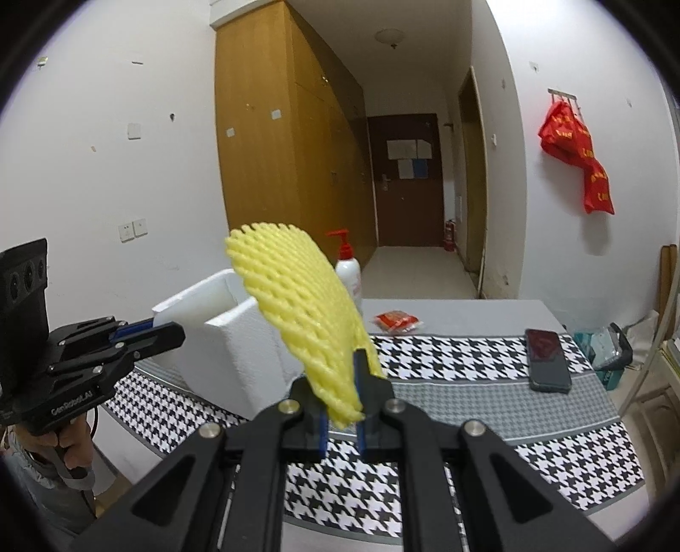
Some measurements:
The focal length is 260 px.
Input: Camera-to-pixel (196, 272) range?
Output: 1.44m
Input: Compute the norm of the vector from pixel (507, 273) to pixel (537, 135).
Output: 0.88m
Input: i need the depth for pixel (507, 273)
Output: 1.41m
Input: Can you tell me whether pixel (366, 387) or pixel (402, 199) is closer to the camera?
Output: Pixel (366, 387)
Input: From the camera's point of view, which is nearer: pixel (537, 135) or pixel (559, 313)?
Output: Pixel (537, 135)
Input: How far is pixel (423, 233) from where the picture was taken?
Output: 3.79m
